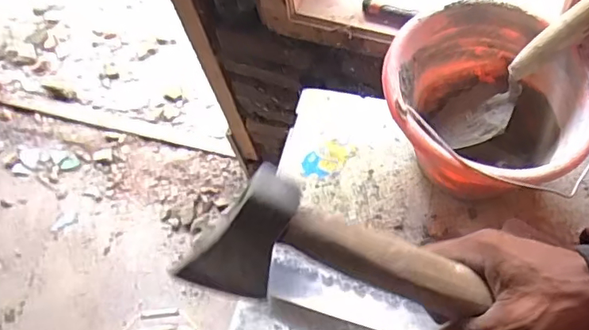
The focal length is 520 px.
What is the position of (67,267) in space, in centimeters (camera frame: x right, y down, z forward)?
(-58.1, 27.5, 158.3)

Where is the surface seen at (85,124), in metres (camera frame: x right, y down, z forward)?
(-0.599, -0.123, 1.748)

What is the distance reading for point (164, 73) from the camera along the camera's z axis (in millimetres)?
1795

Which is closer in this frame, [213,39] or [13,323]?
[213,39]

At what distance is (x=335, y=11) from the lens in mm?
857

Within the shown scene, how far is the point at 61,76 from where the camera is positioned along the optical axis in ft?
6.181

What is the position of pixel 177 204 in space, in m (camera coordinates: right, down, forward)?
(-0.311, 0.111, 1.592)

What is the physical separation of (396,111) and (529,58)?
178 millimetres

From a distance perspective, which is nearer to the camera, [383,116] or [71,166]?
[383,116]

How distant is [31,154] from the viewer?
1.765 metres

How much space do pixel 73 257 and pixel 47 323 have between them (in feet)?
0.565

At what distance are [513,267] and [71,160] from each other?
5.324 ft

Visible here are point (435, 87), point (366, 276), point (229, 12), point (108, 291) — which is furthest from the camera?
point (108, 291)

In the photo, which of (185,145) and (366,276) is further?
(185,145)

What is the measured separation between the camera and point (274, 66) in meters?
1.011

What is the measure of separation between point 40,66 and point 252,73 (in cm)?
110.4

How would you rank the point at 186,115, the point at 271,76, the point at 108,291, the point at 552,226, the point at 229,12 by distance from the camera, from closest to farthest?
the point at 552,226 < the point at 229,12 < the point at 271,76 < the point at 108,291 < the point at 186,115

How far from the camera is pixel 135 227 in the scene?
159.4cm

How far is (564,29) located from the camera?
0.521 m

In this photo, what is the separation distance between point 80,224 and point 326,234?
1476 millimetres

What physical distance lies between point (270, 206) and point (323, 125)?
466 mm

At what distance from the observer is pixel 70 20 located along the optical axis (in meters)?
1.994

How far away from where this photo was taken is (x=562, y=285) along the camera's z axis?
28.9 cm
